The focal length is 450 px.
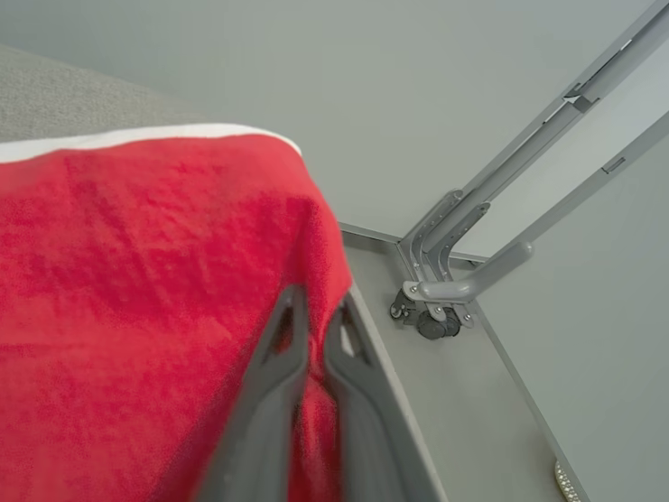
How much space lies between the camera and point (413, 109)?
0.715m

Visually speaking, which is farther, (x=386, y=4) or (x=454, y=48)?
(x=454, y=48)

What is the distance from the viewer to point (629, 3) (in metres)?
0.692

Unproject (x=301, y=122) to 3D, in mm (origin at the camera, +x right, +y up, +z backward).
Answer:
(-50, 193, -671)

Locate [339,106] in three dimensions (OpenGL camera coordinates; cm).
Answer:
(0.7, 21.6, -67.2)

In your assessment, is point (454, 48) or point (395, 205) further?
point (395, 205)

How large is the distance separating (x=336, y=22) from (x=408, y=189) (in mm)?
345

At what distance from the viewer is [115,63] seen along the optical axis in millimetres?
532

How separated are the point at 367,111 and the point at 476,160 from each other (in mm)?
265

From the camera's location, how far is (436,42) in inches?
25.34

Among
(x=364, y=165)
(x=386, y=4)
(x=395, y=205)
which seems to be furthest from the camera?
(x=395, y=205)

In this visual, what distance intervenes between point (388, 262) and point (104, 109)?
673 millimetres

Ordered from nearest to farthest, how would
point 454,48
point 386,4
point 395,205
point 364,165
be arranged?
point 386,4 → point 454,48 → point 364,165 → point 395,205

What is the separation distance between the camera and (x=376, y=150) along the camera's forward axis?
2.464ft

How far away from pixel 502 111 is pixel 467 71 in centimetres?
12.1

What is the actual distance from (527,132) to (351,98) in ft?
1.191

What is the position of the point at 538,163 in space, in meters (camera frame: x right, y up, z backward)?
(0.382, 0.164, -0.848)

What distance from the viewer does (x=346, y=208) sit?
2.711ft

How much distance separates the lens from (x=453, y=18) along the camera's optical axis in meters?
0.626

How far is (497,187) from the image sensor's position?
85.3 cm

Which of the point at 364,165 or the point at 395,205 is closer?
the point at 364,165

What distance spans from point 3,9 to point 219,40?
0.757 feet

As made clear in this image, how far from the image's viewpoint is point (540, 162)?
0.846 m
